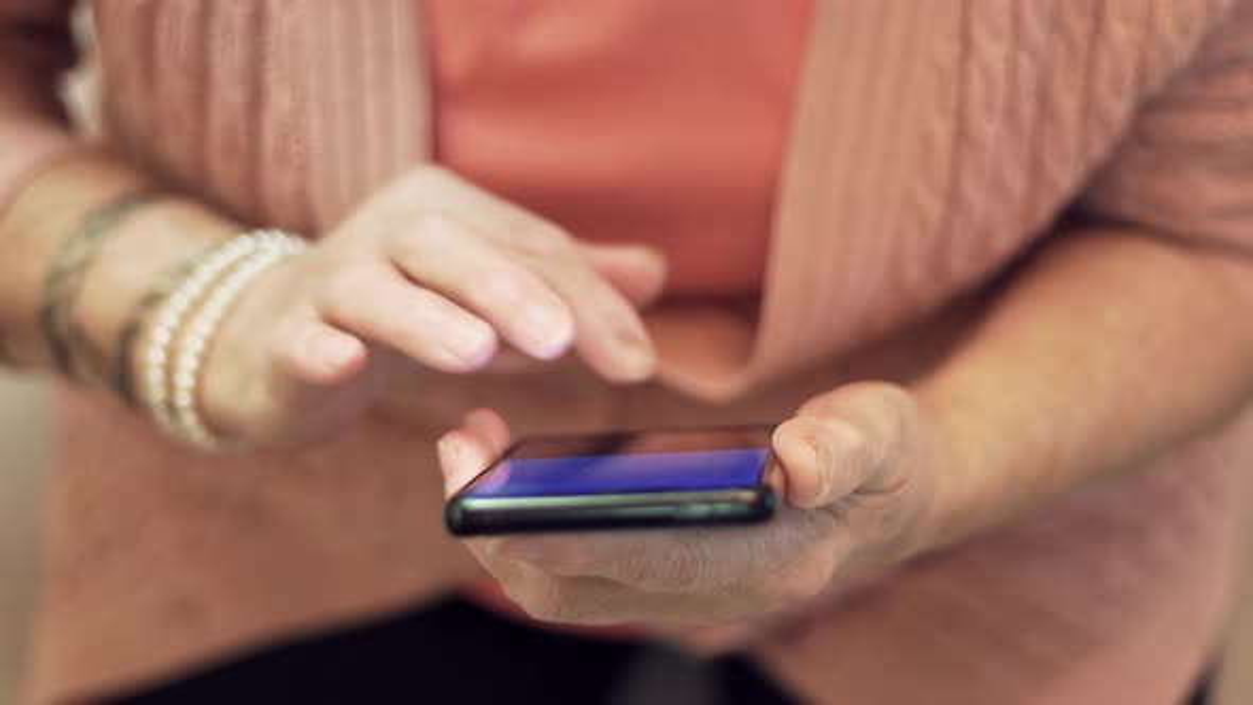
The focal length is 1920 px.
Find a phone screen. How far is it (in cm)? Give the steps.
Pixel: (629, 463)
Opposite edges: (466, 489), (767, 453)
Span in the image = sqrt((767 - 466)^2 + (489 - 453)^2) = 303 px
Real span: about 6.8 cm
Depth = focal length * real span / span in the image = 1920 * 6.8 / 303 = 43.1 cm
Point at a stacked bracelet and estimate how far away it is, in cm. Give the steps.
Pixel: (200, 328)
Opposite edges: (156, 419), (253, 232)
Span in the image = sqrt((253 - 156)^2 + (419 - 232)^2) = 211 px
Real span: about 5.9 cm
Depth = focal length * real span / span in the image = 1920 * 5.9 / 211 = 53.7 cm
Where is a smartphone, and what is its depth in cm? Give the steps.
Pixel: (619, 483)
Opposite edges: (449, 504), (767, 466)
Span in the image = sqrt((767 - 449)^2 + (504 - 466)^2) = 320 px
Real span: about 6.9 cm
Depth = focal length * real span / span in the image = 1920 * 6.9 / 320 = 41.4 cm
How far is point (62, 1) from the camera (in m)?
0.609
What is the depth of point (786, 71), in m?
0.551
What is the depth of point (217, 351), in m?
0.524
